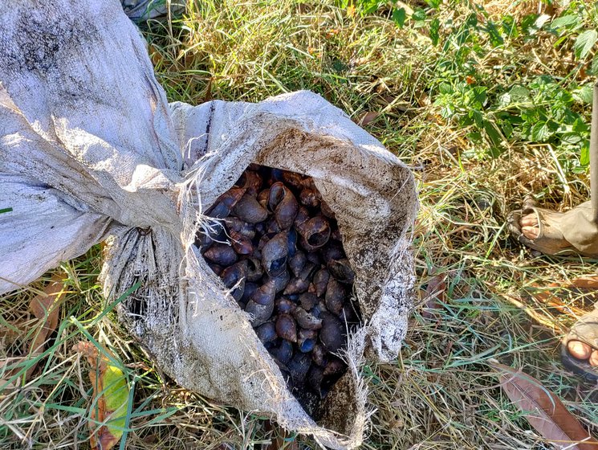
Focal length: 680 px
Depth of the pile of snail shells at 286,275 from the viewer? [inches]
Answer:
41.7 in
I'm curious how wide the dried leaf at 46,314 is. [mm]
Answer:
49 mm
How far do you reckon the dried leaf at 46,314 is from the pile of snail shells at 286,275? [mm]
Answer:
390 mm
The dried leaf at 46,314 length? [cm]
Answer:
17.9 cm
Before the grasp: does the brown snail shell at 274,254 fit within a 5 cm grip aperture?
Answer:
Yes
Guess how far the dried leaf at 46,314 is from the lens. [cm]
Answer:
108.1 cm
